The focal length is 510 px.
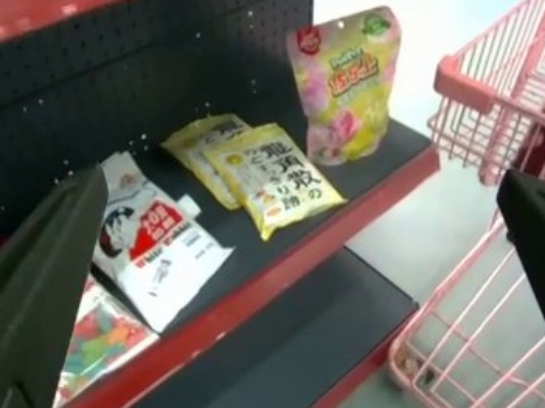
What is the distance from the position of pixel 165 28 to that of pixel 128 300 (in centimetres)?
35.8

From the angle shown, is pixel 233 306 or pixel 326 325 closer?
pixel 233 306

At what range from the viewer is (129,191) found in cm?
62.6

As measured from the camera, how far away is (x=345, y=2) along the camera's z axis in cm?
243.7

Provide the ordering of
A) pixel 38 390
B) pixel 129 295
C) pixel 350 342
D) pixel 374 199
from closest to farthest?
pixel 38 390 < pixel 129 295 < pixel 374 199 < pixel 350 342

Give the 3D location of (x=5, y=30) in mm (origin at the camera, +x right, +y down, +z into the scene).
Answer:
(-139, -90, 262)

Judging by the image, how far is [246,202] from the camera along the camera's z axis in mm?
648

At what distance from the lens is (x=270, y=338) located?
0.918m

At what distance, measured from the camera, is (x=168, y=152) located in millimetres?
741

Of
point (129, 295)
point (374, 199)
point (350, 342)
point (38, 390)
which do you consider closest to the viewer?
point (38, 390)

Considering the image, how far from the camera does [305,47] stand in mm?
634

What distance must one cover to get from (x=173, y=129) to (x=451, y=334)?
2.185ft

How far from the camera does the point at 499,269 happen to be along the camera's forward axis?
1106 millimetres

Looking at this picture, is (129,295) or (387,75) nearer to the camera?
(129,295)

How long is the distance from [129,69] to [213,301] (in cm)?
32.6

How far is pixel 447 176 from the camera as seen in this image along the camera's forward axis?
1369 mm

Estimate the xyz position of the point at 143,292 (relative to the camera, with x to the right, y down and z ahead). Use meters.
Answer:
(-0.141, 0.097, 0.549)

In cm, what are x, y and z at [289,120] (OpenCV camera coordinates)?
(2.5, -12.8, 78.7)

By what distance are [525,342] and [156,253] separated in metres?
0.807

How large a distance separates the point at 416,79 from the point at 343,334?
1323 millimetres

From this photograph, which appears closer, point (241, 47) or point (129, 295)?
point (129, 295)

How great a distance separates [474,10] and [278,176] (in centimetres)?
213.9

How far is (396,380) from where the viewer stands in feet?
2.853
